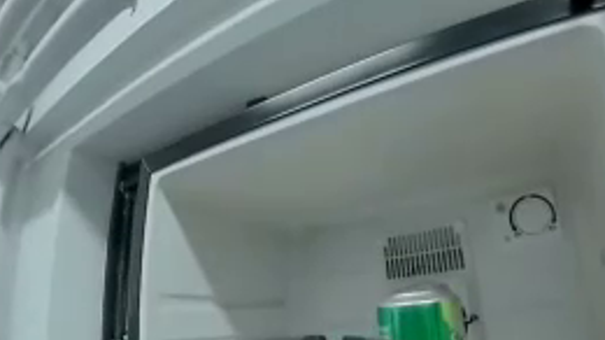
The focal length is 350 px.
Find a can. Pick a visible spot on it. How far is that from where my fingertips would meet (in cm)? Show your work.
Where the fingertips would meet: at (318, 333), depth ≈ 10.7 cm
Can: at (426, 315), depth ≈ 23.3 cm
Ahead = object depth - fingertip depth = 23.3 - 10.7 = 12.6 cm
Right of the fingertips ≈ 6.8 cm
Down from the fingertips ≈ 5.1 cm
Total distance = √(ahead² + right² + down²) = √(12.6² + 6.8² + 5.1²) = 15.2 cm
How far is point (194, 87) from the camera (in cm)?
112.9
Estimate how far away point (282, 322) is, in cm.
39.6
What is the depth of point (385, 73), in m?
0.211
